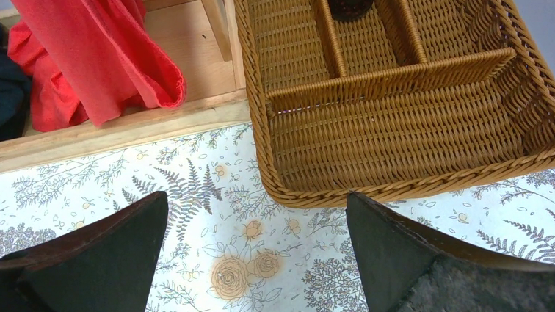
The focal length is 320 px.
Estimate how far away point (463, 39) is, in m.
0.390
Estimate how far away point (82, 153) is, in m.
0.404
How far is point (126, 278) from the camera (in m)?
0.103
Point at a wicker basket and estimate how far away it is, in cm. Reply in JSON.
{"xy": [407, 100], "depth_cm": 37.2}
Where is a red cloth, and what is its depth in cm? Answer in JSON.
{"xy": [102, 70], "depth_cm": 26.0}
